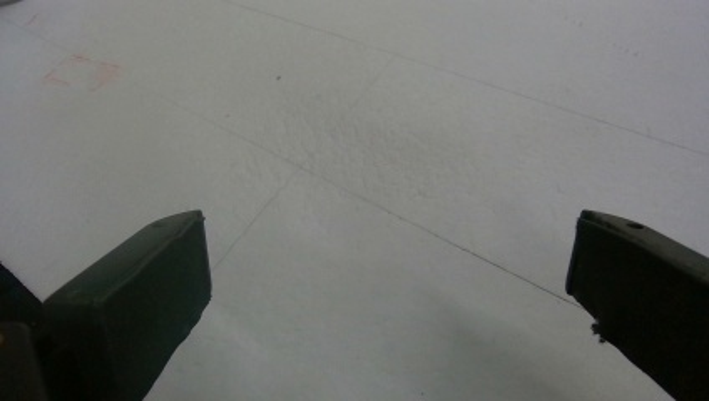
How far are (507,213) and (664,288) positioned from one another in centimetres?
9.4

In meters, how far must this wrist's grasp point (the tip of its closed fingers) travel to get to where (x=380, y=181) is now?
0.061

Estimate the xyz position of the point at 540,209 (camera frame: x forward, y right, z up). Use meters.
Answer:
(0.157, 0.081, -0.004)

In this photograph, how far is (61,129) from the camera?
20.6 centimetres

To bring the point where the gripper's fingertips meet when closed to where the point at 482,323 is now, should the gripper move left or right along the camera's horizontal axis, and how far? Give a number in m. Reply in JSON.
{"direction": "right", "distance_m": 0.039}

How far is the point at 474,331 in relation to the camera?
0.443ft

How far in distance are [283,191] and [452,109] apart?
0.097 m

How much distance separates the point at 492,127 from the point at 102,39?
26.2cm

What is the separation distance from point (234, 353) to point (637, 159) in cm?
19.4

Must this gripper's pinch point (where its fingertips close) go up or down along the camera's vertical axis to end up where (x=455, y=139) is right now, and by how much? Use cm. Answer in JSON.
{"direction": "up", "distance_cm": 3.7}

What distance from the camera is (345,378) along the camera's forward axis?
13.1 cm

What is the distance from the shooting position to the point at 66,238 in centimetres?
16.9

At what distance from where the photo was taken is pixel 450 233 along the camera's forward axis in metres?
0.155

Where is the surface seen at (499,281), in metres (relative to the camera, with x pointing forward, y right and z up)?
(0.143, 0.057, -0.032)

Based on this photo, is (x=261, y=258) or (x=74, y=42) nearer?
(x=261, y=258)

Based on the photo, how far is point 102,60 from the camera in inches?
9.29

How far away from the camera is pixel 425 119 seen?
18.8cm

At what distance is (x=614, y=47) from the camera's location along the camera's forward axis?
203 millimetres

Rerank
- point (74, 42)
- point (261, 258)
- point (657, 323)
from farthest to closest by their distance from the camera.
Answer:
point (74, 42)
point (261, 258)
point (657, 323)

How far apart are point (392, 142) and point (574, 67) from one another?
112mm

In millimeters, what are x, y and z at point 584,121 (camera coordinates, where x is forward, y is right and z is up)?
(179, 115, 39)

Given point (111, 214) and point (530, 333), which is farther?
point (111, 214)

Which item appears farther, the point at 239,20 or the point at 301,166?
the point at 239,20

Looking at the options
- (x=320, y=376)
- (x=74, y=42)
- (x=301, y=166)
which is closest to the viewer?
(x=320, y=376)

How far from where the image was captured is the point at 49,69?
23.5 centimetres

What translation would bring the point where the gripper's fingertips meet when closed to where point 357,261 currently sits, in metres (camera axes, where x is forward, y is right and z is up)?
(0.040, -0.008, -0.019)

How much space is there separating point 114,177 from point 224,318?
10.1 centimetres
